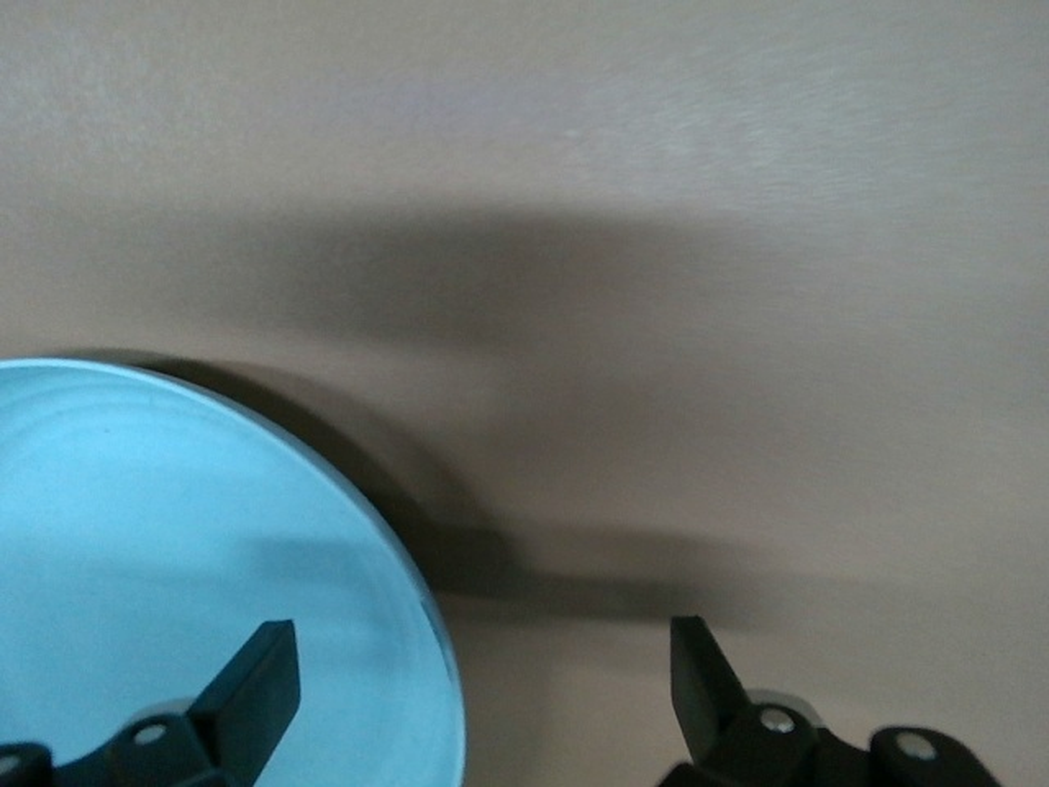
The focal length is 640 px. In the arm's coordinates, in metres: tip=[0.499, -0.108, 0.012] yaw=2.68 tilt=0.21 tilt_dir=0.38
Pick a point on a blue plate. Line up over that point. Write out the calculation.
Blue plate: pixel (179, 574)
Going straight down, the gripper lands at: (501, 579)
Error right in the image ≈ -0.102 m
Error up in the image ≈ -0.004 m
Image right, in the arm's axes = (cos(yaw), sin(yaw)) = (cos(2.68), sin(2.68)) = (-0.895, 0.445)
Image up, in the arm's axes = (-sin(yaw), cos(yaw)) = (-0.445, -0.895)
Move = error right · image right + error up · image up = -0.102 · (-0.895, 0.445) + (-0.004) · (-0.445, -0.895) = (0.093, -0.042) m
Goal = tip + move = (0.499, -0.108) + (0.093, -0.042) = (0.592, -0.150) m
Distance to move = √(0.093² + (-0.042)²) = 0.102 m
Lined up to begin with (within 0.02 m)? 0.102 ≥ 0.02, so no
